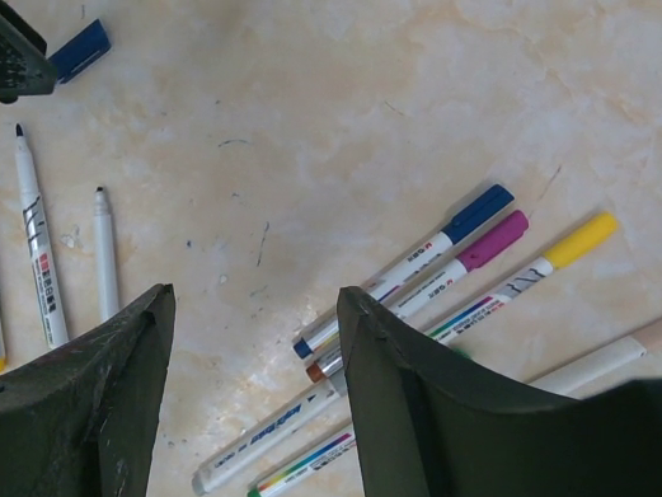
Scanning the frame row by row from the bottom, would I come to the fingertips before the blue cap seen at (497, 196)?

yes

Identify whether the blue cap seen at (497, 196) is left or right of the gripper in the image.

right

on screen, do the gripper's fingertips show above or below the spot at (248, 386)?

above

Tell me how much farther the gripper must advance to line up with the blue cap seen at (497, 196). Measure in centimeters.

9.8 cm

